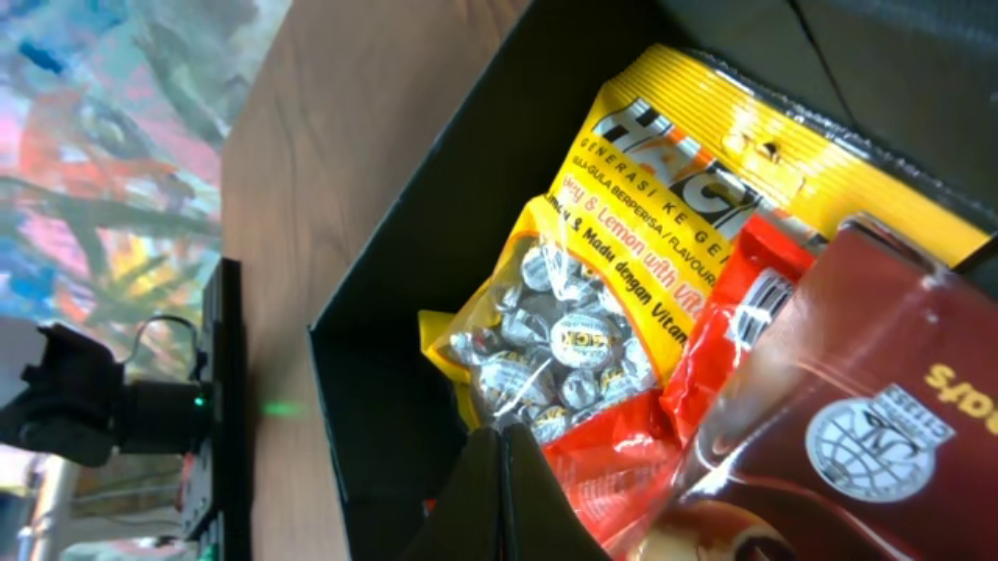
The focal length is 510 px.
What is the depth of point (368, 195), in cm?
38.7
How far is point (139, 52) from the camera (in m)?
0.920
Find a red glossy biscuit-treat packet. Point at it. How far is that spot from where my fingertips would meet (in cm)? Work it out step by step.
Where the fingertips would meet: pixel (493, 464), depth ≈ 9.5 cm
Red glossy biscuit-treat packet: pixel (767, 265), depth ≈ 12.5 cm
Forward = object depth − fingertip depth = 12.5 − 9.5 = 3.0 cm
Right of the fingertips ≈ 6.8 cm
Down from the fingertips ≈ -3.8 cm
Distance = √(forward² + right² + down²) = √(3.0² + 6.8² + (-3.8)²) = 8.3 cm
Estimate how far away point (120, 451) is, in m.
0.416
